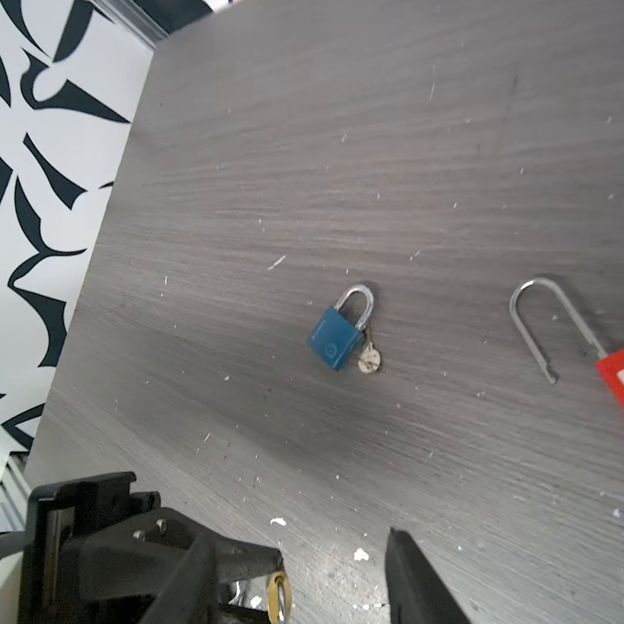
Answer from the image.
Query: To grasp the blue padlock, what opening width is needed, in cm? Digits only.
Result: 3.6
Query: Give an estimate of the overall length of the blue padlock. (Unit: cm) Digits only.
Result: 6.4
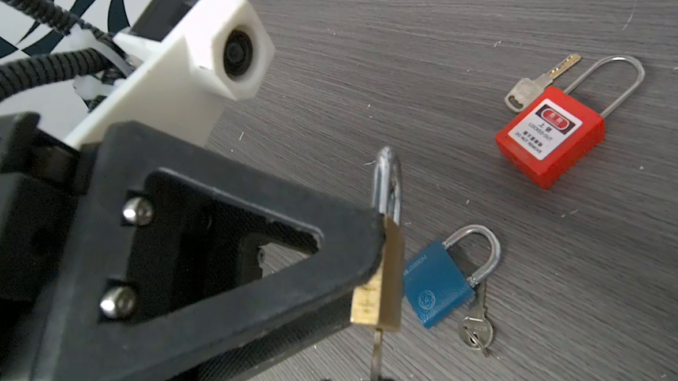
Query: To grasp the padlock at [557, 128], what opening width is needed, in cm? Digits only.
Result: 4.1
Query: Give an estimate of the overall length of the padlock at [557, 128]. (Unit: cm) Digits only.
Result: 10.1
